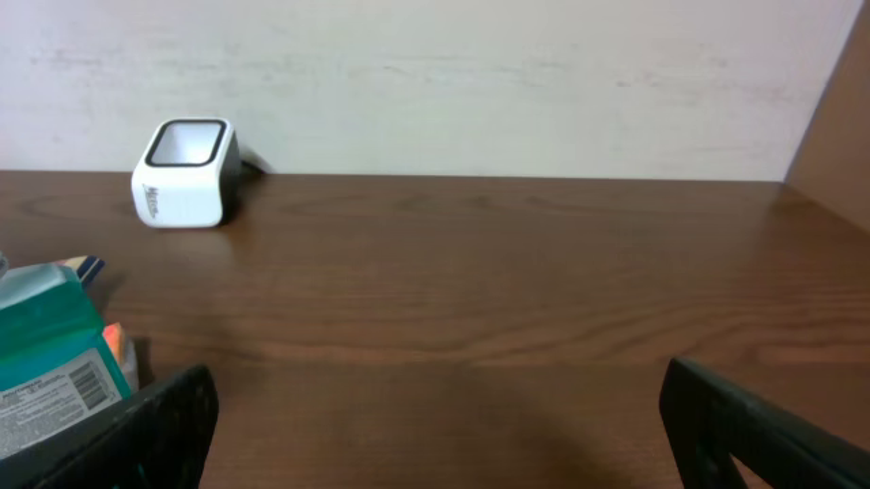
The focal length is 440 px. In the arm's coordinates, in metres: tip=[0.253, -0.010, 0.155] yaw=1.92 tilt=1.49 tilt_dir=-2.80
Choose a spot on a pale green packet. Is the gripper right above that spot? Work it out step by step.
Pale green packet: at (61, 378)
Where the gripper would land: below the picture
Offset right in the picture ≈ -0.163 m
Offset up in the picture ≈ 0.072 m
Picture right, in the arm's axes = (cos(yaw), sin(yaw)) = (cos(1.92), sin(1.92)) = (-0.342, 0.940)
Picture up, in the arm's axes = (-sin(yaw), cos(yaw)) = (-0.940, -0.342)
Move = offset right · picture right + offset up · picture up = -0.163 · (-0.342, 0.940) + 0.072 · (-0.940, -0.342) = (-0.012, -0.178) m
Target = tip + move = (0.253, -0.010) + (-0.012, -0.178) = (0.241, -0.188) m
Length of the move = √((-0.012)² + (-0.178)²) = 0.178 m
Lined up (within 0.02 m)? 0.178 ≥ 0.02, so no
